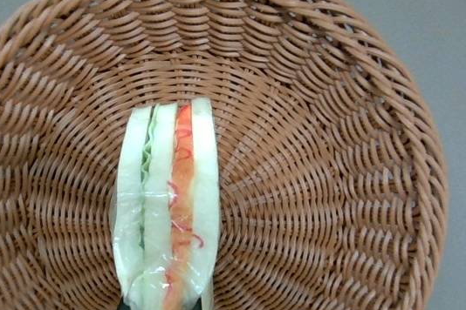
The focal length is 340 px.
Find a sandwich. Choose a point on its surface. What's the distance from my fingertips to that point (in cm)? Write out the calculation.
Where the fingertips would meet: at (164, 306), depth ≈ 16.3 cm
Sandwich: at (168, 237), depth ≈ 15.0 cm
Forward = object depth - fingertip depth = 15.0 - 16.3 = -1.3 cm
Right of the fingertips ≈ 0.3 cm
Down from the fingertips ≈ -3.5 cm
Total distance = sqrt(forward^2 + right^2 + down^2) = sqrt((-1.3)^2 + 0.3^2 + (-3.5)^2) = 3.7 cm
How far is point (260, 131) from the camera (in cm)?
22.1
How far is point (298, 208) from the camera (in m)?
0.227
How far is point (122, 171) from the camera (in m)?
0.165
